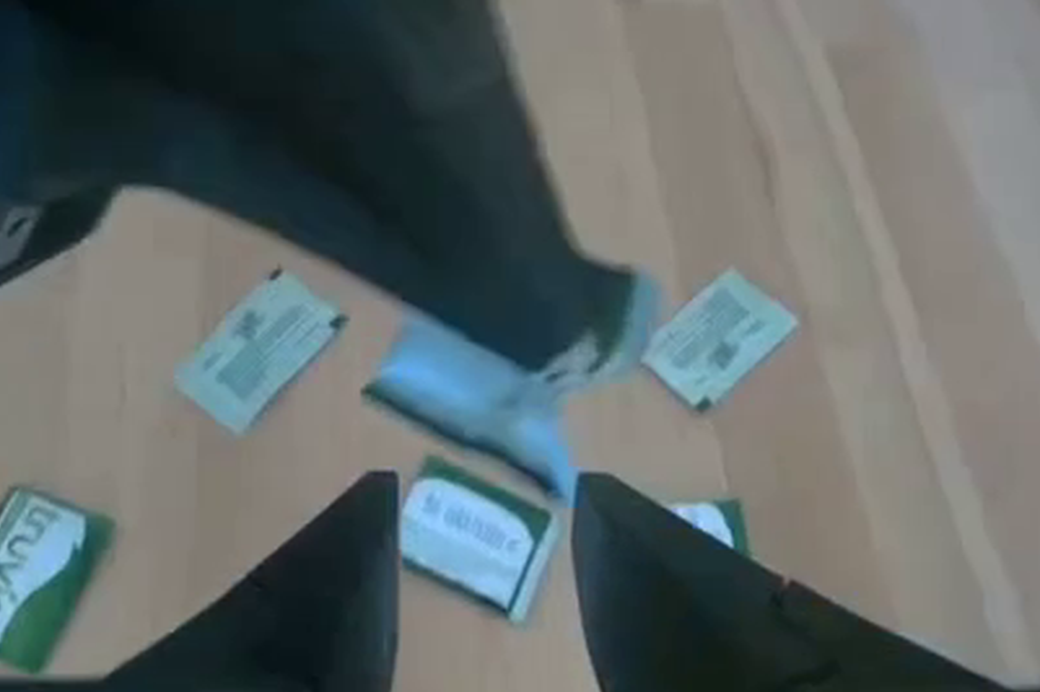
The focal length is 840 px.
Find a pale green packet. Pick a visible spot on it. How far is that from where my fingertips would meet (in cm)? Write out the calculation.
Where the fingertips would meet: at (483, 537), depth ≈ 10.9 cm
Pale green packet: at (732, 325), depth ≈ 33.1 cm
Forward = object depth − fingertip depth = 33.1 − 10.9 = 22.2 cm
Right of the fingertips ≈ 12.0 cm
Down from the fingertips ≈ -4.6 cm
Distance = √(forward² + right² + down²) = √(22.2² + 12.0² + (-4.6)²) = 25.7 cm
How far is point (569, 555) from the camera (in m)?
0.290
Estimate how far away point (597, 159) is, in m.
0.362
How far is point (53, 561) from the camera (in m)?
0.276
